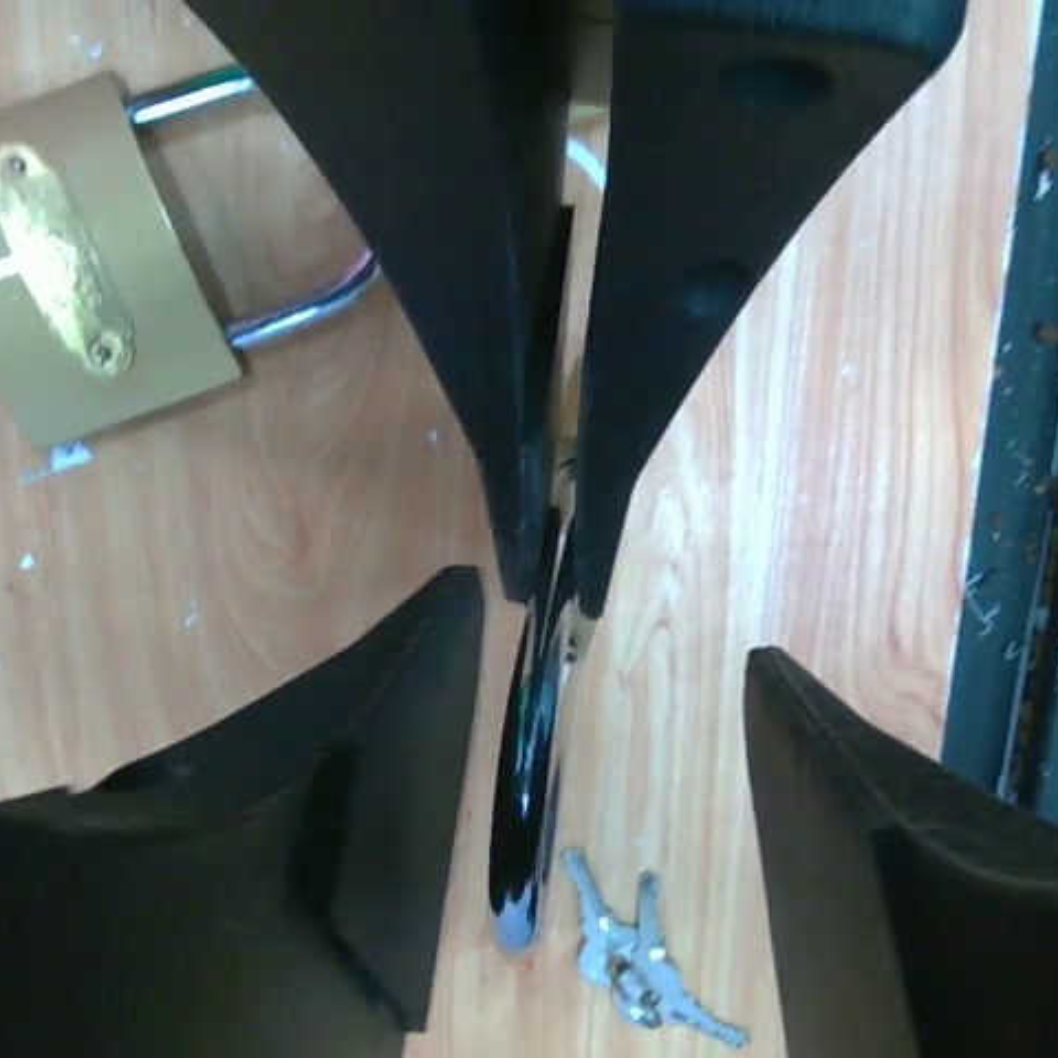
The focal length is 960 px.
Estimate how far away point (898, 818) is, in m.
0.079
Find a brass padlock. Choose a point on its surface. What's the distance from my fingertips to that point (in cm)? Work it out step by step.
Where the fingertips would meet: at (607, 657), depth: about 14.9 cm
Brass padlock: at (27, 192), depth: about 19.4 cm
Forward = object depth - fingertip depth = 19.4 - 14.9 = 4.5 cm
Right of the fingertips: about -11.9 cm
Down from the fingertips: about -9.0 cm
Total distance = sqrt(forward^2 + right^2 + down^2) = sqrt(4.5^2 + (-11.9)^2 + (-9.0)^2) = 15.6 cm
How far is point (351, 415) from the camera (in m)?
0.226
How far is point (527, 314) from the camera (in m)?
0.104
